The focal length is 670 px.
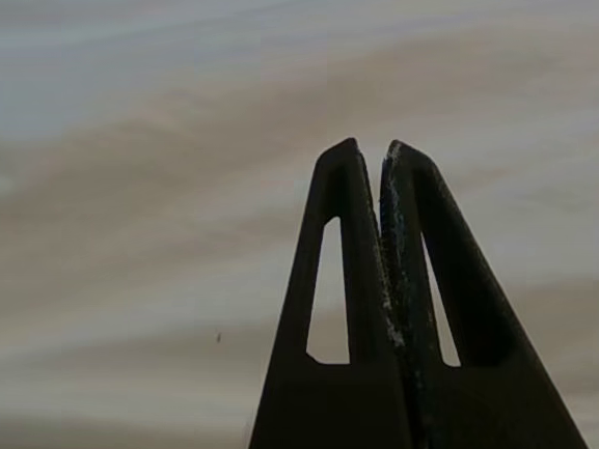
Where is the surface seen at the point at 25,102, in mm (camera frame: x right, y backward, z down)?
(-103, -252, -46)

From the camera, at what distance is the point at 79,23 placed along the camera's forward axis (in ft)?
0.916

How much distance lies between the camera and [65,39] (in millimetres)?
273

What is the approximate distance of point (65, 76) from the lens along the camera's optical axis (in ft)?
0.852

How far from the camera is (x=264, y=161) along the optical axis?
0.810 feet

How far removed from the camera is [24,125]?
24.4 cm

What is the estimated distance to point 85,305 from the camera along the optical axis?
0.737ft

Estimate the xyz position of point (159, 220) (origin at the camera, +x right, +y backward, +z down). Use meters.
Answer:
(-0.048, -0.234, -0.002)

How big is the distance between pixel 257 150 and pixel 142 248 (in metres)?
0.055

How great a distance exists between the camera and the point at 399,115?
0.261m

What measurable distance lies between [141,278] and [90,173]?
0.042 meters

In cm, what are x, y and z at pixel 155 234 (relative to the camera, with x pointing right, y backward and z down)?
(-4.9, -23.2, 0.3)

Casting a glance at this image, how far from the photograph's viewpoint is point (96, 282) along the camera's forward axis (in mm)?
227

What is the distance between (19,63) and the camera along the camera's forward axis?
26.4cm
